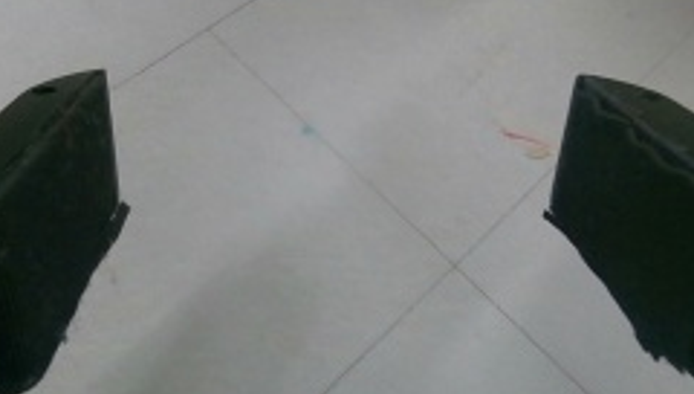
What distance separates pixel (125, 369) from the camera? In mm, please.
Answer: approx. 132 millimeters
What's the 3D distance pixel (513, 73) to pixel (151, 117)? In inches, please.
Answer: approx. 3.9 inches
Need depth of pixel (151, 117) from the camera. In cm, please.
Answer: approx. 15.9 centimeters
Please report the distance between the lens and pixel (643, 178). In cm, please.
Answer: approx. 8.7 centimeters
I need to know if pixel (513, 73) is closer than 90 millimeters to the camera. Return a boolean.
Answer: false
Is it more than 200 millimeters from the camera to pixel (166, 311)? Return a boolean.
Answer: false
